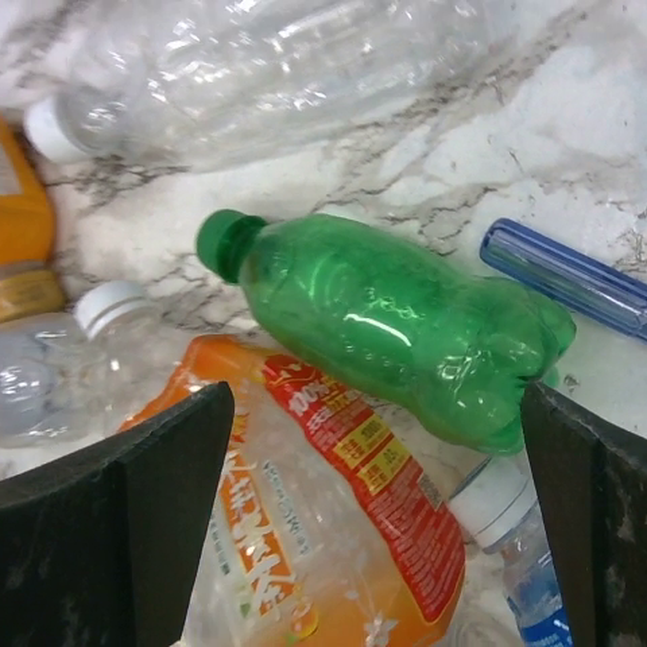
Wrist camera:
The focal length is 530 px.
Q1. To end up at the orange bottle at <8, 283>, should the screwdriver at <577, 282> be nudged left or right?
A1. left

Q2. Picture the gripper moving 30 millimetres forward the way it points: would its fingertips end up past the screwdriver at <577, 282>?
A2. no

